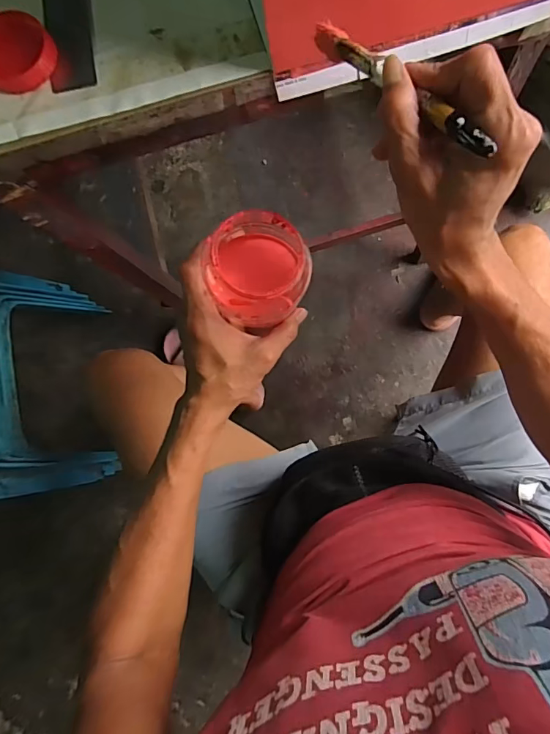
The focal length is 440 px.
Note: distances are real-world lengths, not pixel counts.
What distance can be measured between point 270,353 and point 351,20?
299mm

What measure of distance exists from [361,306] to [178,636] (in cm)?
87.0

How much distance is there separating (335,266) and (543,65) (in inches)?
24.48

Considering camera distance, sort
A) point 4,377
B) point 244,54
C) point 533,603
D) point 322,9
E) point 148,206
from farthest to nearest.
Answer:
1. point 148,206
2. point 4,377
3. point 244,54
4. point 322,9
5. point 533,603

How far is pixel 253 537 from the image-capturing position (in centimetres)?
54.5

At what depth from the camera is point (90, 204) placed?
1.301 meters

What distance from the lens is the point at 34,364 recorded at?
1.240 m

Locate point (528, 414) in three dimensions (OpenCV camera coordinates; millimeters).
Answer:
(217, 37, 343)

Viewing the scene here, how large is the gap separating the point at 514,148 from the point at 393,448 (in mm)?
356

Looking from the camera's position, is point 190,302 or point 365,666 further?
point 190,302

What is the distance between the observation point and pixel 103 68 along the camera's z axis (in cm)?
41.3

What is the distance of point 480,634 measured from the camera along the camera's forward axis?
231 mm

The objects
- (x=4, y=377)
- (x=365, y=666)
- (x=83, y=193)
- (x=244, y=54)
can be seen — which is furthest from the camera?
(x=83, y=193)

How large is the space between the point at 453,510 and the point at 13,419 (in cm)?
75.1

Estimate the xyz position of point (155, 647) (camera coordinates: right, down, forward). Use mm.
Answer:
(-89, 223, 395)

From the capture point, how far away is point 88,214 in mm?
1308

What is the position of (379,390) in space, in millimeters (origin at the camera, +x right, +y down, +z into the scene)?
(285, 51, 1104)

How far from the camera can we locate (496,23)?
0.364m

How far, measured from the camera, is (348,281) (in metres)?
1.125

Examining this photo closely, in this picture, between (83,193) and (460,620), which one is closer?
(460,620)

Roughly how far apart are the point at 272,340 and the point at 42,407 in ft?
3.496

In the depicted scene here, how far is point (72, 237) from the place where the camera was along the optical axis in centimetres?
57.5

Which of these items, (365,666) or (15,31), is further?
(15,31)
